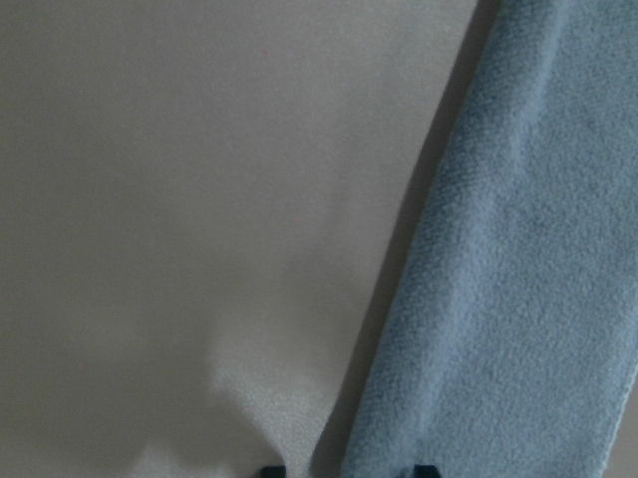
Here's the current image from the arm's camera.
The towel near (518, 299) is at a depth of 0.164 metres.
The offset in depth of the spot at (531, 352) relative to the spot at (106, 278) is 0.047 metres.
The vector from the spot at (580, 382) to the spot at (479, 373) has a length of 0.050 metres.
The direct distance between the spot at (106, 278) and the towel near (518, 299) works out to 0.134 metres.
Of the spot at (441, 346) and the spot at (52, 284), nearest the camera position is the spot at (52, 284).
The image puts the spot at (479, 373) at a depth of 0.161 metres.
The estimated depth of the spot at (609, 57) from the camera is 0.164 metres.
